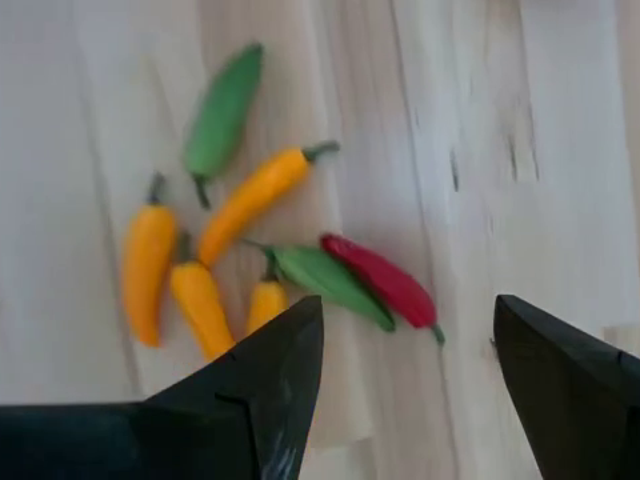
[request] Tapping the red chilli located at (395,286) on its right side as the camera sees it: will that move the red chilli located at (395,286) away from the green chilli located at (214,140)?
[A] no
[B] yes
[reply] [A]
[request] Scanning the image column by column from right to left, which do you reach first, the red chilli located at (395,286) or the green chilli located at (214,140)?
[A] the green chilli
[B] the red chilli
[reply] [B]
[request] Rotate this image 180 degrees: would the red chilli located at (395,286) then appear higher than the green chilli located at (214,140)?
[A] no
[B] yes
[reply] [B]
